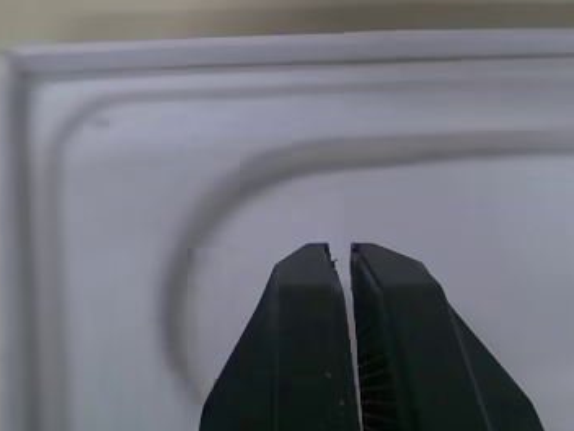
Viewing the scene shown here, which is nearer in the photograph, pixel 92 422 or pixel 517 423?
pixel 517 423

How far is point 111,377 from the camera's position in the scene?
10.3cm

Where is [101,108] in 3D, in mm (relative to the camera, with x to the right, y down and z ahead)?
(-34, -19, 117)

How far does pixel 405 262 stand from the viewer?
0.284 feet

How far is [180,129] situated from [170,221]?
0.058 feet

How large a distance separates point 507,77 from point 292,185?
5.2 cm

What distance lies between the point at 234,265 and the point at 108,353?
0.026 meters

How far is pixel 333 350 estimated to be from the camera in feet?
0.225

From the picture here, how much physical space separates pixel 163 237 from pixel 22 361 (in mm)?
30

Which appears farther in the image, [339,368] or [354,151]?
[354,151]

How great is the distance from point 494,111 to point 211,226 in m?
0.062

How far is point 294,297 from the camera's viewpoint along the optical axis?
77 mm

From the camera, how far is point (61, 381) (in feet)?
0.330

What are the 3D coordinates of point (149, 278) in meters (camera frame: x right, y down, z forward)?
(-0.023, 0.011, 0.110)

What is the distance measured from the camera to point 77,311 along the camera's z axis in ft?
0.344

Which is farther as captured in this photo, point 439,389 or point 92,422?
point 92,422

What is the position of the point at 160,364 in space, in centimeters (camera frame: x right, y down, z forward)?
(-2.1, 2.5, 10.6)

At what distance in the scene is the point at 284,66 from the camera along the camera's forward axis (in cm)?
12.6

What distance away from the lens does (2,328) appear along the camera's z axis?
100 millimetres

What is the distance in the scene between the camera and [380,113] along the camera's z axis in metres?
0.126
